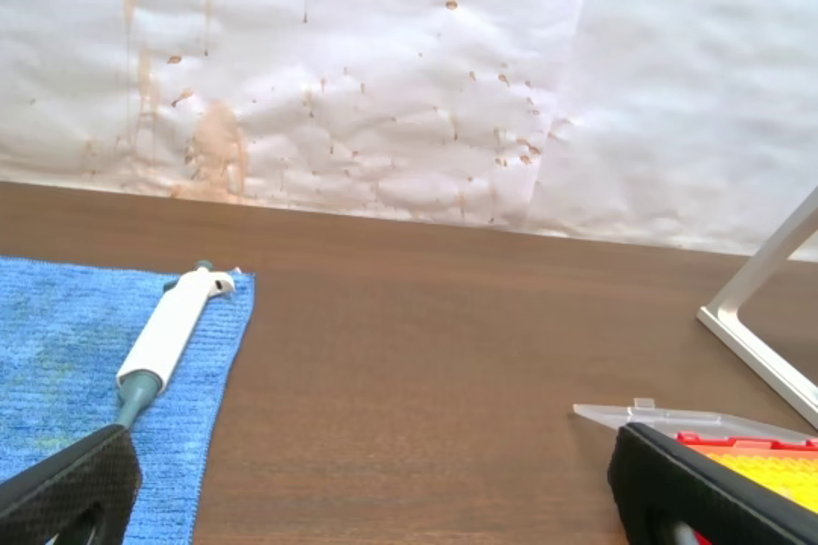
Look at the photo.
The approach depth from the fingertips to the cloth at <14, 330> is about 213 millimeters.
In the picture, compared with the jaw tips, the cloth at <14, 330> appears higher.
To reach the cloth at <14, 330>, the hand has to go left.
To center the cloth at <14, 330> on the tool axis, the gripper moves 270 millimeters left and 122 millimeters down.
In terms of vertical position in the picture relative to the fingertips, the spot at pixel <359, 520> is further down.
